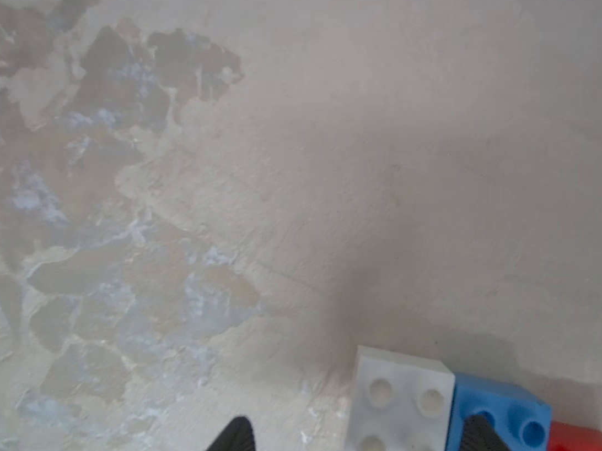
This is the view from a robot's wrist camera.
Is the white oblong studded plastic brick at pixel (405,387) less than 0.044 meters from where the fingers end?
Yes

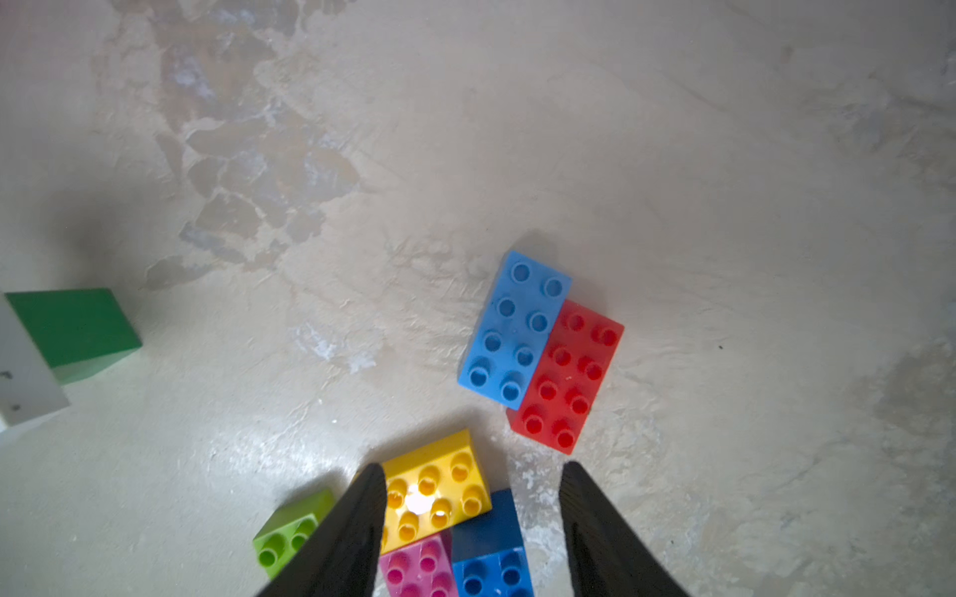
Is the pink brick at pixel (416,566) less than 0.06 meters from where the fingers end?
No

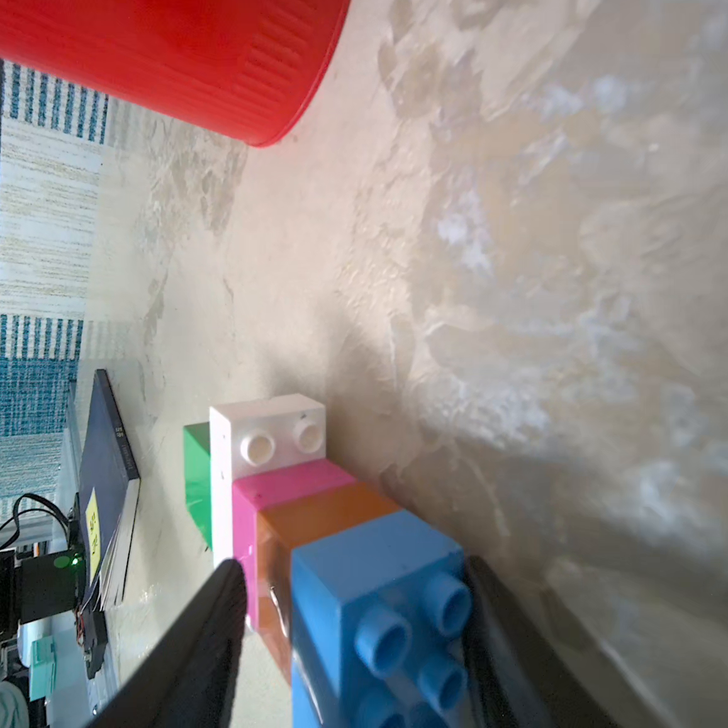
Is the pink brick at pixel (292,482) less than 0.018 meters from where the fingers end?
No

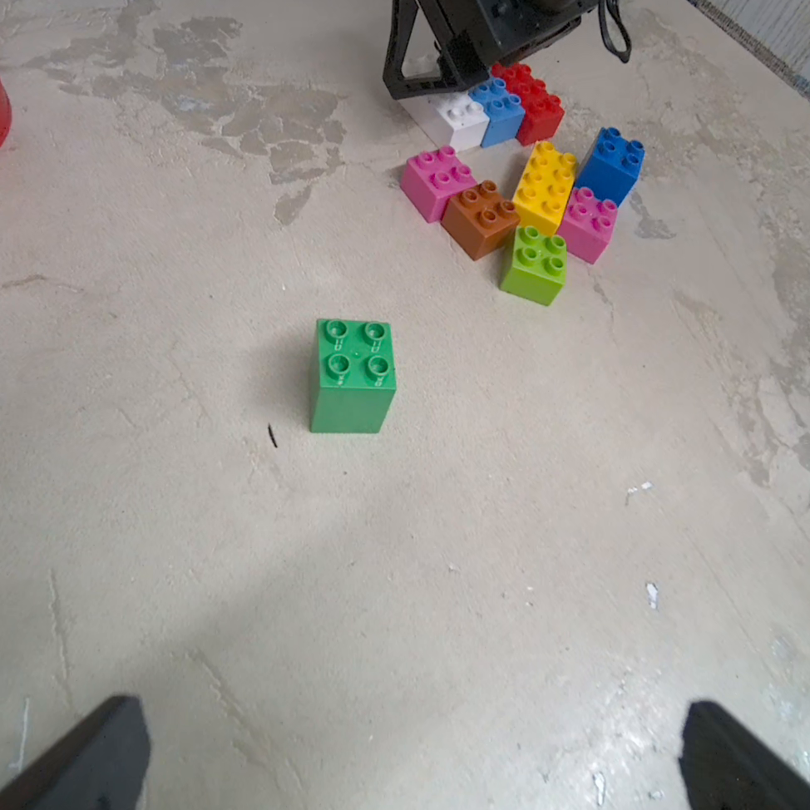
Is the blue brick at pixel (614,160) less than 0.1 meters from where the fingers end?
No

